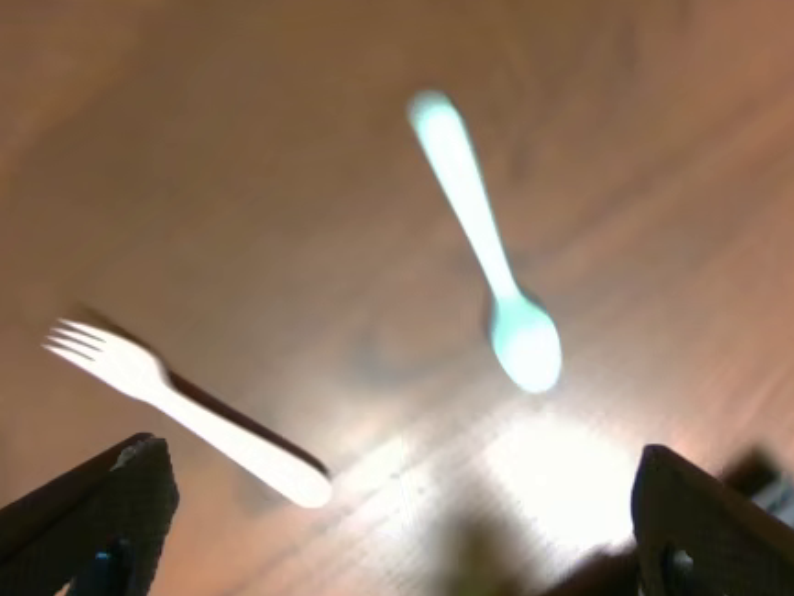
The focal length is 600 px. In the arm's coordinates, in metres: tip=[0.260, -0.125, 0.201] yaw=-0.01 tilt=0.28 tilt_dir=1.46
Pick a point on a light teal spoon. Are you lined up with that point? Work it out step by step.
Light teal spoon: pixel (523, 334)
Spot straight below the gripper: (383, 278)
Error right in the picture ≈ 0.072 m
Error up in the picture ≈ -0.028 m
Picture right, in the arm's axes = (cos(yaw), sin(yaw)) = (cos(-0.01), sin(-0.01)) = (1.000, -0.010)
Picture up, in the arm's axes = (-sin(yaw), cos(yaw)) = (0.010, 1.000)
Move = error right * picture right + error up * picture up = 0.072 * (1.000, -0.010) + (-0.028) * (0.010, 1.000) = (0.072, -0.029) m
New position = tip + move = (0.260, -0.125) + (0.072, -0.029) = (0.332, -0.154) m
Distance to move = sqrt(0.072^2 + (-0.029)^2) = 0.078 m
Lined up (within 0.02 m)? 0.078 >= 0.02, so no
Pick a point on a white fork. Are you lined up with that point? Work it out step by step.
White fork: pixel (92, 347)
Spot straight below the gripper: (383, 278)
Error right in the picture ≈ -0.152 m
Error up in the picture ≈ -0.037 m
Picture right, in the arm's axes = (cos(yaw), sin(yaw)) = (cos(-0.01), sin(-0.01)) = (1.000, -0.010)
Picture up, in the arm's axes = (-sin(yaw), cos(yaw)) = (0.010, 1.000)
Move = error right * picture right + error up * picture up = -0.152 * (1.000, -0.010) + (-0.037) * (0.010, 1.000) = (-0.152, -0.035) m
New position = tip + move = (0.260, -0.125) + (-0.152, -0.035) = (0.108, -0.160) m
Distance to move = sqrt((-0.152)^2 + (-0.035)^2) = 0.156 m
Lined up (within 0.02 m)? 0.156 >= 0.02, so no
